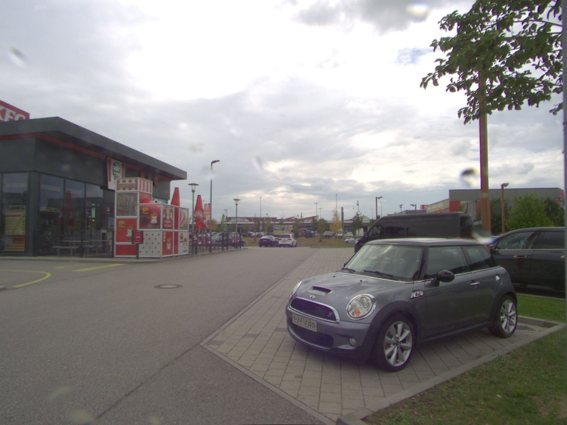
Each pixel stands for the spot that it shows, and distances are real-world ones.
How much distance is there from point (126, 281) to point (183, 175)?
21.7 m

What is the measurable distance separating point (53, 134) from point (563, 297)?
21.8 meters

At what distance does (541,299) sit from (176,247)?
49.1 ft

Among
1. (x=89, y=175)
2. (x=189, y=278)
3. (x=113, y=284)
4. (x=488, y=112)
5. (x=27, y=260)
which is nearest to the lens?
(x=488, y=112)

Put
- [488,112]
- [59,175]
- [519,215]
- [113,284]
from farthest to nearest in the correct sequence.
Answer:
[519,215] > [59,175] > [113,284] > [488,112]

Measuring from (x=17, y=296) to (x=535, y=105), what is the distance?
31.1 ft

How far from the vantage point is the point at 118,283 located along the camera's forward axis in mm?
9551

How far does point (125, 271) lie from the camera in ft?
40.0

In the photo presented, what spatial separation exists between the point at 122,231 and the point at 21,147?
22.2 feet

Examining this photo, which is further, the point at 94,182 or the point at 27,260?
the point at 94,182

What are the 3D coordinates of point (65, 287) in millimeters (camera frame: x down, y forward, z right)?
(1823, 8655, -5474)

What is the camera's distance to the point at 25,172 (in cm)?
1737

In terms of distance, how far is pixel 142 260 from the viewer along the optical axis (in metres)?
15.4

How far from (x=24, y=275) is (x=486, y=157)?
530 inches

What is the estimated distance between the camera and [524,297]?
26.8 feet

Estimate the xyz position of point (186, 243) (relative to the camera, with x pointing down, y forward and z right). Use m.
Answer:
(1.63, 18.91, -5.32)

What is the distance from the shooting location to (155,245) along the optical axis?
16.3m

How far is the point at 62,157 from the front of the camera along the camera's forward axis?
18.9 meters

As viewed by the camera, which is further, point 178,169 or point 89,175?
point 178,169

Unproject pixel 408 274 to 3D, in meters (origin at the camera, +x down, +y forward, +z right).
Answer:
(0.98, 5.69, 2.04)

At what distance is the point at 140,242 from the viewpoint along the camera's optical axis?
53.5ft

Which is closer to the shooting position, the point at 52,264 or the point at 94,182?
the point at 52,264

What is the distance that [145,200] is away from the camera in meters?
17.0
